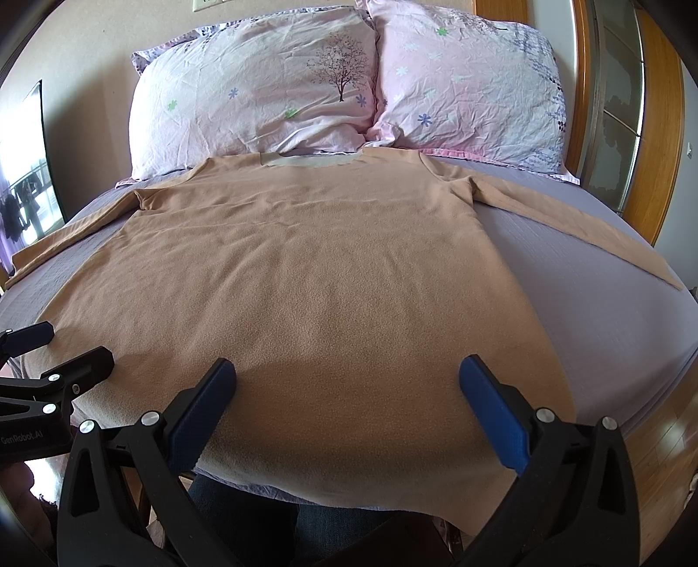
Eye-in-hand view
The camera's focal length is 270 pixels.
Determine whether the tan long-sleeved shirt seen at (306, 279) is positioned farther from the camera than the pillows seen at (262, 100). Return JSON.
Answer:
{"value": false}
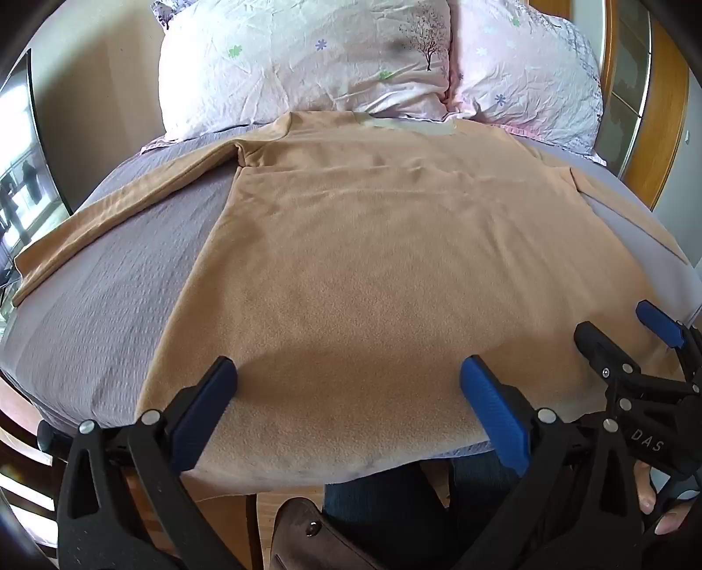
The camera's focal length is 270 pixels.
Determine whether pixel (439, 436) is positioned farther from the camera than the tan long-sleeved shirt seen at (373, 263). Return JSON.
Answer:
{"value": false}
